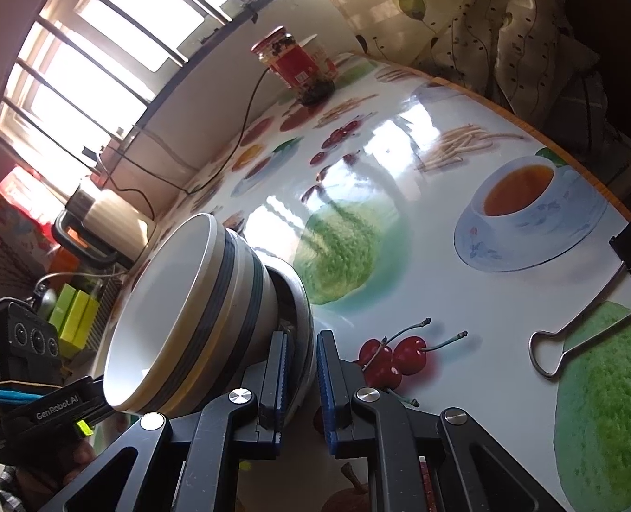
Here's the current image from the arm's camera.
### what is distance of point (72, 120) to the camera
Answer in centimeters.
50.7 cm

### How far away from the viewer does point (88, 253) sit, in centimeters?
44.8 cm

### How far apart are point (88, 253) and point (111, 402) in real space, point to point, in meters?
0.515 m

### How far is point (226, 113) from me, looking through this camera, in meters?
0.595 m

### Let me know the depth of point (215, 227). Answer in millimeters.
115 mm

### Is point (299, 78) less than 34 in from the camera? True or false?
true

